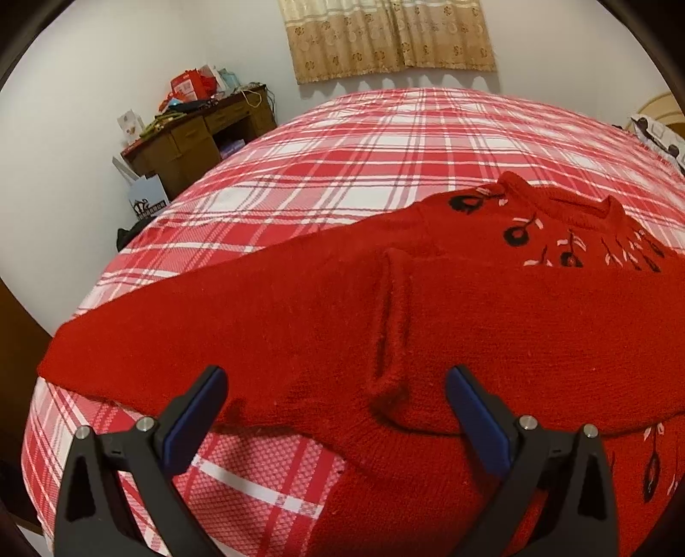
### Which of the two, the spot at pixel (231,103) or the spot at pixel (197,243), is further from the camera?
spot at pixel (231,103)

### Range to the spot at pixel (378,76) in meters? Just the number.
1.508

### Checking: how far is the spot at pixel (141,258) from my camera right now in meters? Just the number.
0.243

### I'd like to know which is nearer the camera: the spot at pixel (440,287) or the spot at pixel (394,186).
spot at pixel (440,287)

